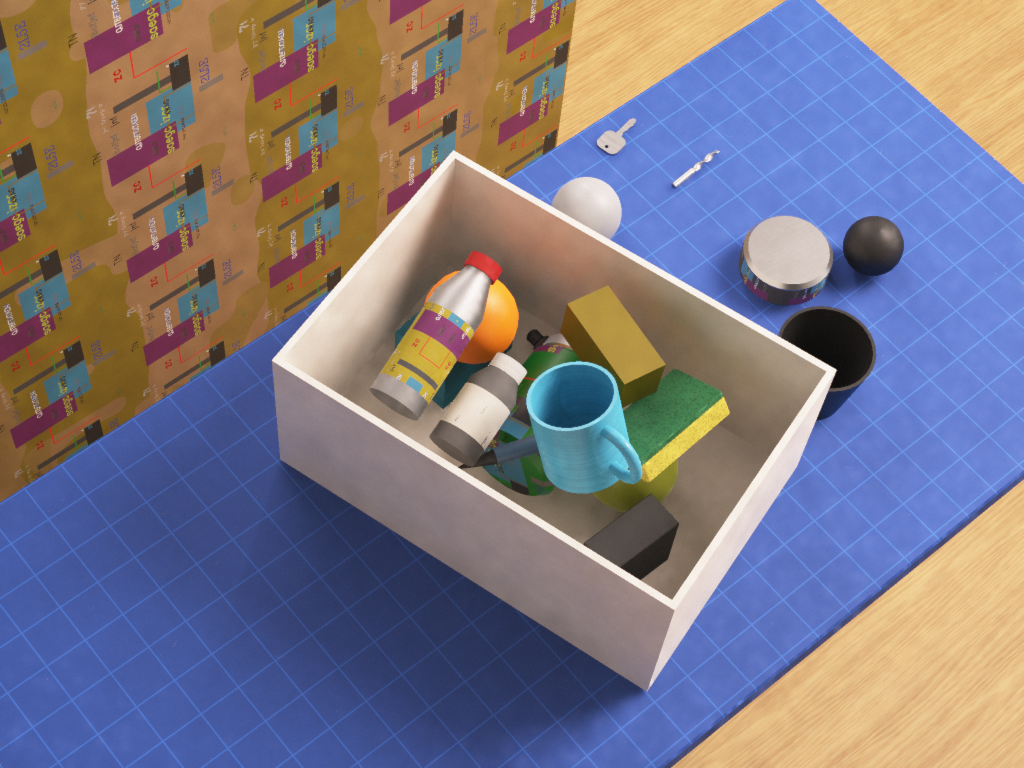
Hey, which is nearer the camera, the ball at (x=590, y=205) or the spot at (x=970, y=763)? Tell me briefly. The ball at (x=590, y=205) is nearer.
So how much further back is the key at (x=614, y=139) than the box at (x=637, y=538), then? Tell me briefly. The gap is 0.30 m.
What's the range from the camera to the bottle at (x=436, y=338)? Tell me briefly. Roughly 1.56 m.
